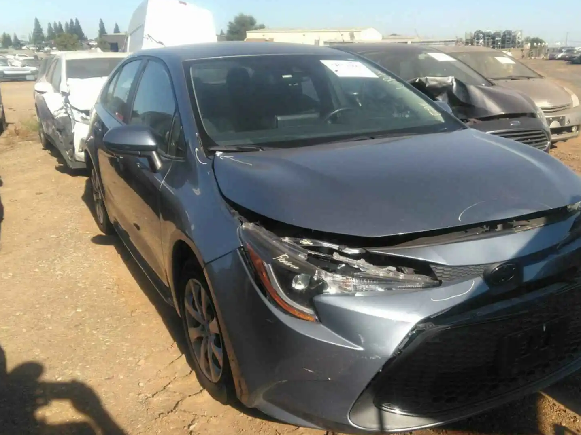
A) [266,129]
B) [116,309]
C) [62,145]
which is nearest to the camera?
[266,129]

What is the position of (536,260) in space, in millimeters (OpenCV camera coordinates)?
(986, 172, 2307)

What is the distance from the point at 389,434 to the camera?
224 cm

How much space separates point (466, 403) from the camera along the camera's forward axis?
7.50 ft

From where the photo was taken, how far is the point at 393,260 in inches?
87.6

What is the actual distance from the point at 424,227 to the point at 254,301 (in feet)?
2.34

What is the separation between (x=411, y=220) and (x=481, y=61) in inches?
329

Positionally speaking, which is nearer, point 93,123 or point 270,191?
point 270,191

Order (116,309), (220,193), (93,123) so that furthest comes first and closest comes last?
(93,123)
(116,309)
(220,193)

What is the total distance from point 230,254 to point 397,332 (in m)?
0.76

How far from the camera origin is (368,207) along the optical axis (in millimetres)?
2325

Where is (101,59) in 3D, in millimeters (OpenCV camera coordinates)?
(-2950, -2481, 9589)

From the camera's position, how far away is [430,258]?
7.17 feet

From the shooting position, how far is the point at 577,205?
262cm

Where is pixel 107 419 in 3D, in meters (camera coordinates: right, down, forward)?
(-0.90, 1.00, 2.94)

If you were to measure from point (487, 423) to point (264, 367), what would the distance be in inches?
46.0

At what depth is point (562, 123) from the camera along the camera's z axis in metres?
8.43

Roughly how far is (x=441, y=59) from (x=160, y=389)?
654 cm

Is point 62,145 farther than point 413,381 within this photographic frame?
Yes

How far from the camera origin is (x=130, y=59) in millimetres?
4688

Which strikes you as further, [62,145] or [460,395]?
[62,145]

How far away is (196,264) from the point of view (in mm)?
2801

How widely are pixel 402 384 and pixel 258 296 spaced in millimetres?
645
